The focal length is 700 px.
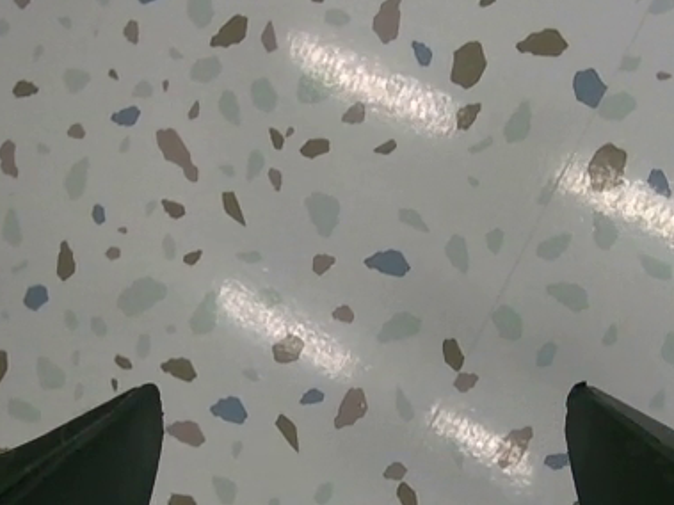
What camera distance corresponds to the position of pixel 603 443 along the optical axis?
4.77 inches

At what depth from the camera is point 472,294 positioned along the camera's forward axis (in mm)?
292

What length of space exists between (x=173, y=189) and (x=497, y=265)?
0.16 metres

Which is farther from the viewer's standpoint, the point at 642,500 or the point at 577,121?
the point at 577,121

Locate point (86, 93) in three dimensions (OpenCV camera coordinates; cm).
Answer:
(-12.2, -7.7, 35.5)

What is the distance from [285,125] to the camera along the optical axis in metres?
0.32

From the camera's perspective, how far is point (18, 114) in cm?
36.8

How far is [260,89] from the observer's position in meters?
0.33

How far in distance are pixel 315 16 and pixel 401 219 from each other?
9.7 centimetres

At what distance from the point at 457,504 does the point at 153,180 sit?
0.673 ft

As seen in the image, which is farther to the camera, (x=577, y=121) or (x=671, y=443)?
(x=577, y=121)

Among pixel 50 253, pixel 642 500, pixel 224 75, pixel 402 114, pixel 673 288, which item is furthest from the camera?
pixel 50 253

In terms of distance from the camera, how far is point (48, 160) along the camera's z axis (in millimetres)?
362

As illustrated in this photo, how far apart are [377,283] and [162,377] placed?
0.12 m

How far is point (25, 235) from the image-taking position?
0.37 metres

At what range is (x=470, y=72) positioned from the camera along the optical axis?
29.5cm

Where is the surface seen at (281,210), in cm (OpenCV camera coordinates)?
(-2.4, -1.8, 32.0)

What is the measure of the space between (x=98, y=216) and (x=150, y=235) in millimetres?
31

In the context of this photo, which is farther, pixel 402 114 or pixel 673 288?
pixel 402 114

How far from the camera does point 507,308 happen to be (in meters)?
0.29

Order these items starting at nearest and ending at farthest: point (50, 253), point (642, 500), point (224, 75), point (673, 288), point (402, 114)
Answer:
point (642, 500) → point (673, 288) → point (402, 114) → point (224, 75) → point (50, 253)

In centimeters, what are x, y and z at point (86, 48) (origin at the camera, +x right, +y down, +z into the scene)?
(-12.2, -9.8, 35.6)

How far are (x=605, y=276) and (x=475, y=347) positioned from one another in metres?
0.06
